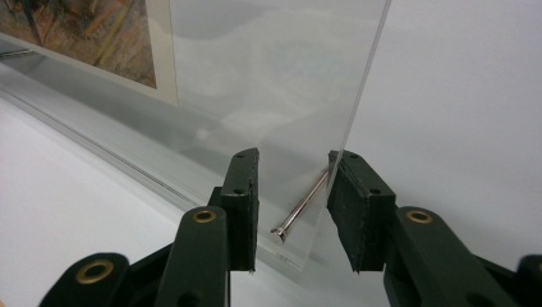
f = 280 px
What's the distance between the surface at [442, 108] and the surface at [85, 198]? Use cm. 24 centimeters
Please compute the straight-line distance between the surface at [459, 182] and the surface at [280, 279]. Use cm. 11 centimeters
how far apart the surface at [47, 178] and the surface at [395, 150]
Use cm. 23 centimeters
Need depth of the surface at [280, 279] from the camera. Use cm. 13 centimeters
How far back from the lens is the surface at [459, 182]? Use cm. 15 centimeters
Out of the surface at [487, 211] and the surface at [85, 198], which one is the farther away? The surface at [85, 198]
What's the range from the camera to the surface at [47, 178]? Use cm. 19 centimeters
